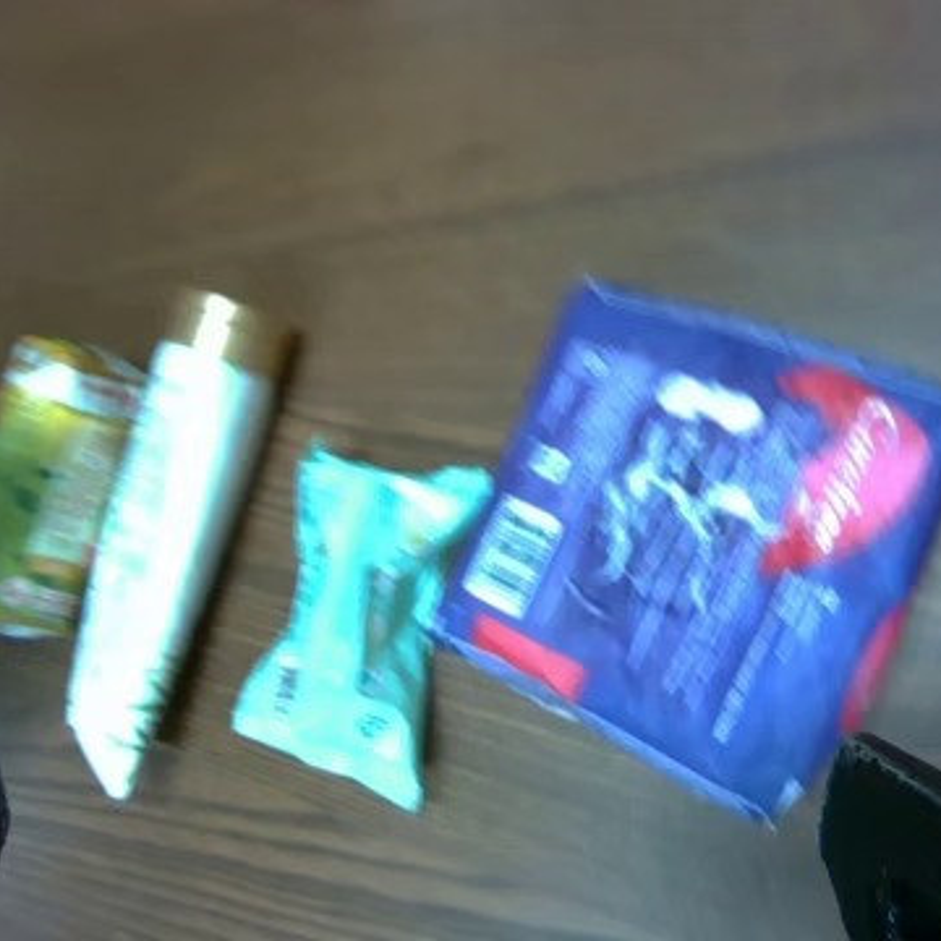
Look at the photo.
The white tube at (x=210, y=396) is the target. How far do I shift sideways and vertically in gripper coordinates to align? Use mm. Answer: left: 83 mm, then down: 48 mm
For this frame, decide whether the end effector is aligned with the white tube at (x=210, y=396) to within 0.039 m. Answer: nope
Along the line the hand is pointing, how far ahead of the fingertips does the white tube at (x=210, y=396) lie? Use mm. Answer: 259 mm
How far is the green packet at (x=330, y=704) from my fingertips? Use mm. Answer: 227 mm
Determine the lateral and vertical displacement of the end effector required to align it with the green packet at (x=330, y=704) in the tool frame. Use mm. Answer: left: 30 mm, then down: 139 mm
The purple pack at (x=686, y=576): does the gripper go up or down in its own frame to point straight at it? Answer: down
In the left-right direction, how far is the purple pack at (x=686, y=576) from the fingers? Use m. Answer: right: 0.077 m
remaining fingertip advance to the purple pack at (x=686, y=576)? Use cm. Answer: 13.2 cm
